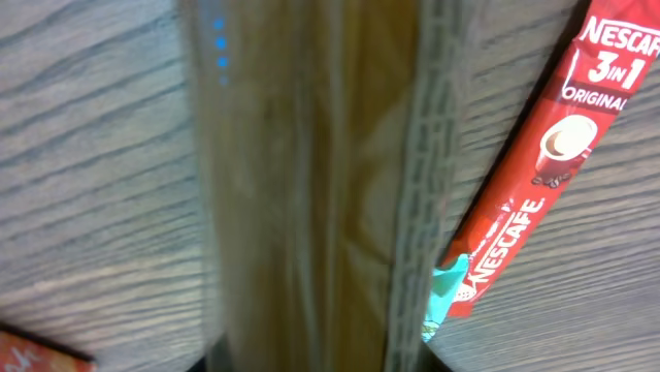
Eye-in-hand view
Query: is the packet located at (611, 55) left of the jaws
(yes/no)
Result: no
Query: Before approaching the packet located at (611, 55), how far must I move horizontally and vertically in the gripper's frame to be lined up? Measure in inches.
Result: 3.4 in right, then 2.6 in up
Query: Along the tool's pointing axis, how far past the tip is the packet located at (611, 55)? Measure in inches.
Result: 1.5 in
